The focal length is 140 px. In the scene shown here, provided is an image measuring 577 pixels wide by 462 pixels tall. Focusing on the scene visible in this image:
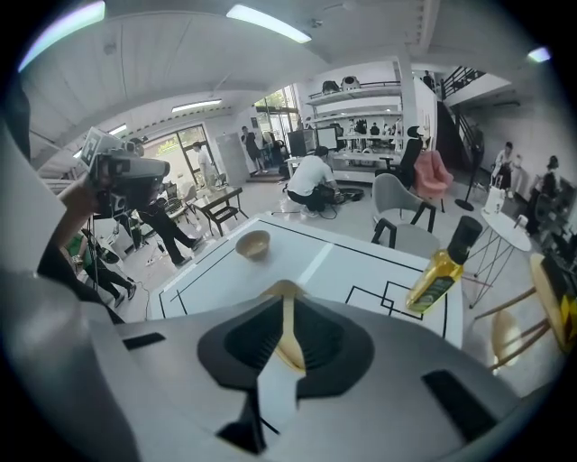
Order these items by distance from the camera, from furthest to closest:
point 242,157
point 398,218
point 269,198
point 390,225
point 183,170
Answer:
point 242,157 > point 183,170 > point 269,198 > point 398,218 > point 390,225

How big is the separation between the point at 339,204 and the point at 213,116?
16.440 ft

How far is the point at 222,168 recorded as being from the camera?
425.1 centimetres

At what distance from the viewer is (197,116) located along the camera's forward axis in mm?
3047

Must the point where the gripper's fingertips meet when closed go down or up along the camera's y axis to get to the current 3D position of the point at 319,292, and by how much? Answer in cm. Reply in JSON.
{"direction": "down", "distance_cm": 9.6}

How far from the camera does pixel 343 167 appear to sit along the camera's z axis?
325.1 cm

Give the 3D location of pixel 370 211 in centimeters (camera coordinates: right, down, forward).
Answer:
(123.7, -23.9, 183.0)

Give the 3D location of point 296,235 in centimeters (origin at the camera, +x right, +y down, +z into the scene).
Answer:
(3.2, 2.6, 47.4)

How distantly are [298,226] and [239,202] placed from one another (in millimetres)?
1625

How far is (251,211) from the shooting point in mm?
2663

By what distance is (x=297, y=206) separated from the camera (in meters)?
2.42

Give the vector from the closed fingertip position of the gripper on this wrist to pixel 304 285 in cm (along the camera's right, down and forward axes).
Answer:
(4.9, 8.7, 20.5)

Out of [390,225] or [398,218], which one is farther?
[398,218]

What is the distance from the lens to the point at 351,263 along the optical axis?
1.077 ft

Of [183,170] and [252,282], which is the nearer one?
[252,282]

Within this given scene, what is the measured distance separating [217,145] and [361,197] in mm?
4458

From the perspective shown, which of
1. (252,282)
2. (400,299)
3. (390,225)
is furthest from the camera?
(390,225)

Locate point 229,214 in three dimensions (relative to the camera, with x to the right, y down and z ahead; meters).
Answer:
(-0.836, -0.194, 1.875)

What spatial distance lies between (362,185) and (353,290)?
295.2 cm

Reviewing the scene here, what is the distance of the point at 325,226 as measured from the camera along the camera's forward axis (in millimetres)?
1790

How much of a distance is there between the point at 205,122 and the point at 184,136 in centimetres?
83.9

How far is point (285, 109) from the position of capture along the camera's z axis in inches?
189.79

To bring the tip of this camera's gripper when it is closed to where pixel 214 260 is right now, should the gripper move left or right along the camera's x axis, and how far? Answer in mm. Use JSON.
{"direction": "left", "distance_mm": 256}

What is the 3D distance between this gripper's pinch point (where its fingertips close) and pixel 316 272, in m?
0.25

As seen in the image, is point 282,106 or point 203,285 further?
point 282,106

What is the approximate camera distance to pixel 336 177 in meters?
2.88

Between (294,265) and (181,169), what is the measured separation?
5.16 meters
